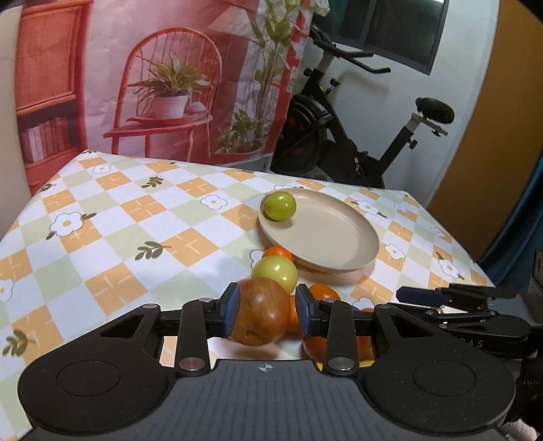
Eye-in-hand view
Prompt: Determine whether the exercise bike at (339,157) is positioned farther from the camera than the yellow-green apple at (277,273).
Response: Yep

Prompt: Please report the distance between the lens and the brownish-red apple at (260,315).
Response: 192 mm

Prompt: Given 200 mm, is the table at (136,220) nearer the camera than that?
Response: Nope

Prompt: What's the camera depth reading for the point at (354,217)?
Response: 431 mm

Prompt: How far back from the lens is the point at (71,279)?
Response: 219 mm

Prompt: Quick one: depth of the point at (267,206)?
Response: 364 mm

